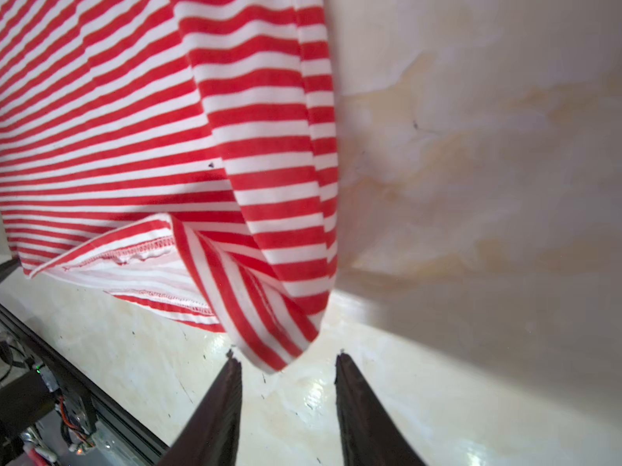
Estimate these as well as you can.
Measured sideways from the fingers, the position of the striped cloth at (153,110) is 6.5 cm left.
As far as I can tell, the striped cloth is 12.3 cm from the camera.
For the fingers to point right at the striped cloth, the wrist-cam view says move up.
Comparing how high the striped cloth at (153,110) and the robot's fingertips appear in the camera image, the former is higher.
